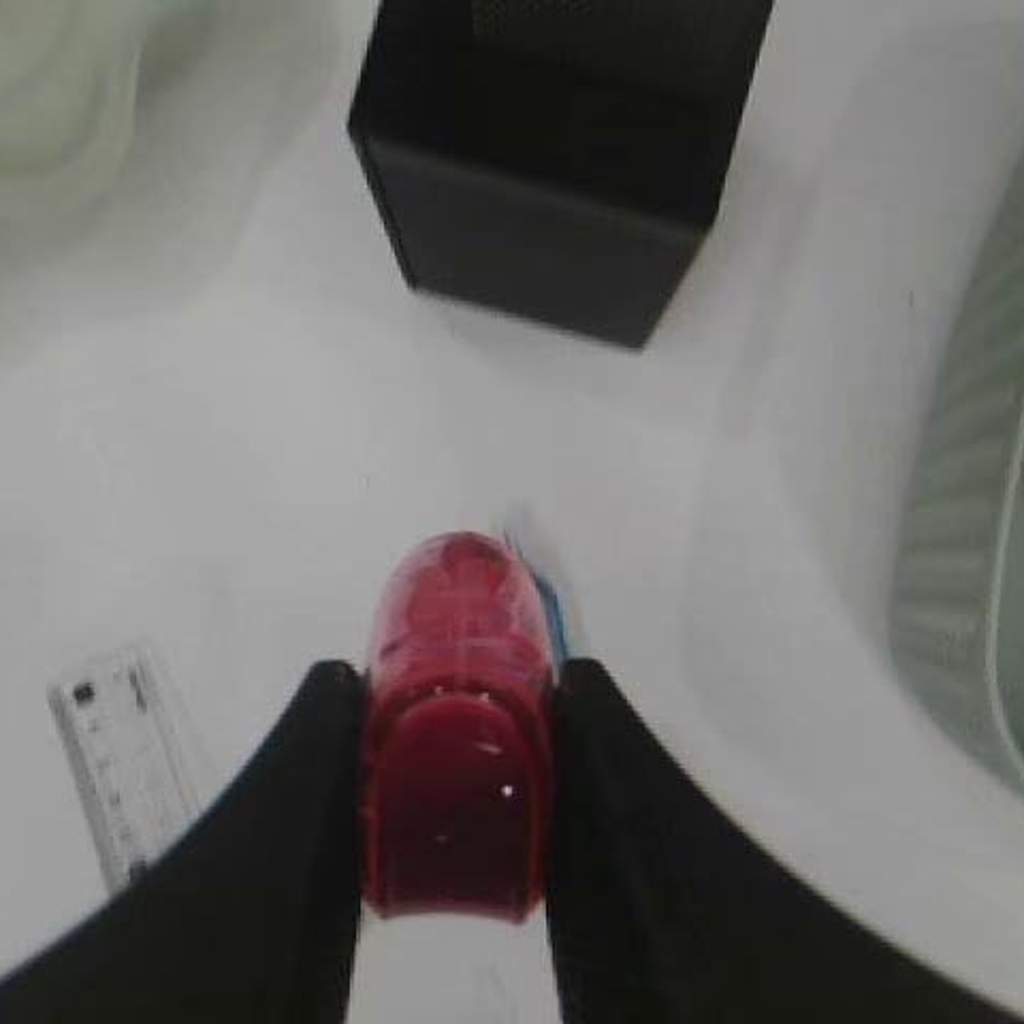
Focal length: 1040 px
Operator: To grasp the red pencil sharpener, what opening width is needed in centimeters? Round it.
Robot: 2 cm
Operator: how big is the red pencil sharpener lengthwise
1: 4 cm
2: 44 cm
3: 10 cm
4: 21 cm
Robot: 1: 4 cm
